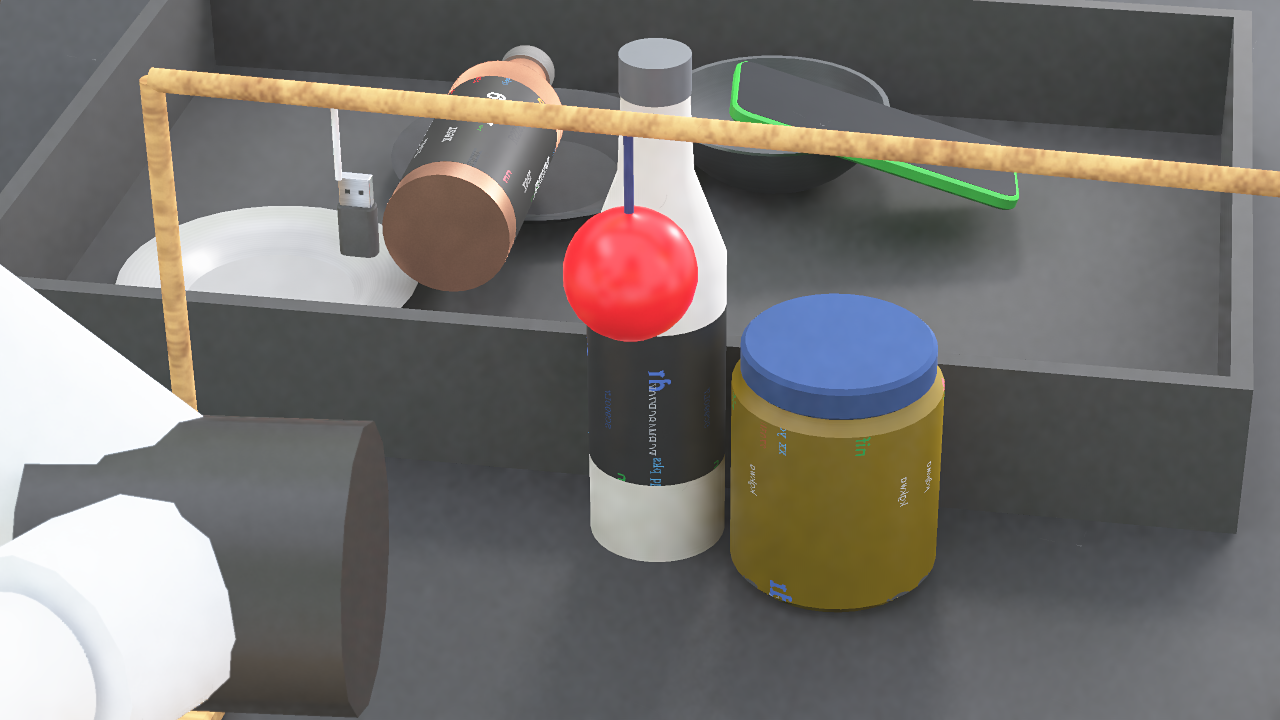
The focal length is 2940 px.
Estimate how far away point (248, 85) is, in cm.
107.2
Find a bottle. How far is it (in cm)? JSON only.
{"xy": [671, 372], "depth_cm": 124.1}
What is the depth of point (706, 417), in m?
1.26
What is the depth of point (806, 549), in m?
1.24
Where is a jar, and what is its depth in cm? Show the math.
Pixel: (836, 452)
Edge pixels: (835, 611), (838, 294)
Size in the image = √((838 - 835)² + (611 - 294)²) = 317 px
Physical size ≈ 13.5 cm
Depth = focal length × physical size / size in the image = 2940 × 13.5 / 317 = 125.2 cm
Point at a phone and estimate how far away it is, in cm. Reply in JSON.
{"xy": [860, 114], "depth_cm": 153.3}
